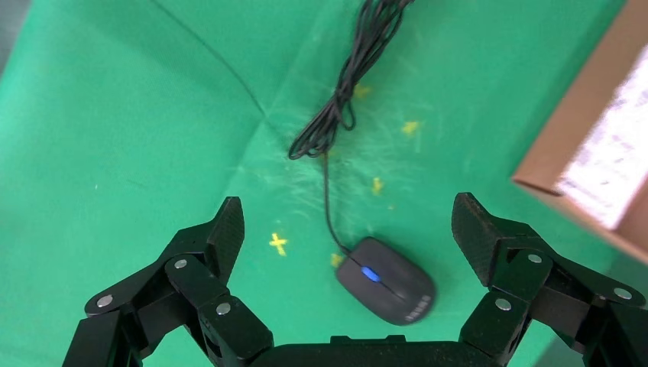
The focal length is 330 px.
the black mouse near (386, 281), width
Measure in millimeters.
61 millimeters
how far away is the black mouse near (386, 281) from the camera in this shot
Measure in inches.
12.4 inches
